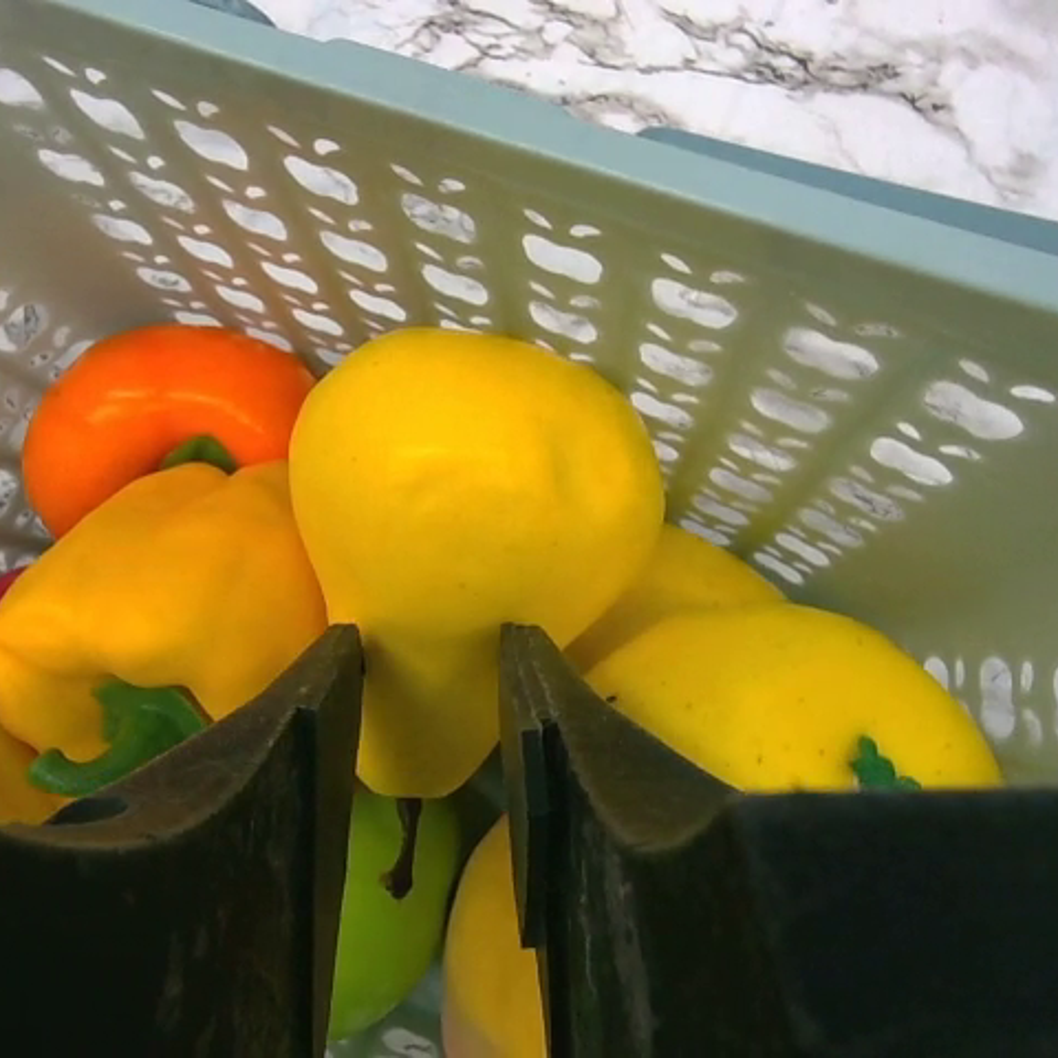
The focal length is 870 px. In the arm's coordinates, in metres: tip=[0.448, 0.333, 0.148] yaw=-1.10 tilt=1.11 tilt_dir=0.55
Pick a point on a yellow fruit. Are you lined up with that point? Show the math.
Yellow fruit: at (477, 479)
Spot straight below the gripper: (429, 639)
Offset right in the image: about 0.010 m
Offset up in the image: about 0.023 m
Image right, in the arm's axes = (cos(yaw), sin(yaw)) = (cos(-1.10), sin(-1.10)) = (0.454, -0.891)
Image up, in the arm's axes = (-sin(yaw), cos(yaw)) = (0.891, 0.454)
Move = offset right * image right + offset up * image up = 0.010 * (0.454, -0.891) + 0.023 * (0.891, 0.454) = (0.025, 0.002) m
Target = tip + move = (0.448, 0.333) + (0.025, 0.002) = (0.473, 0.335) m
Distance to move = sqrt(0.025^2 + 0.002^2) = 0.025 m
Lined up (within 0.02 m)? 0.025 >= 0.02, so no
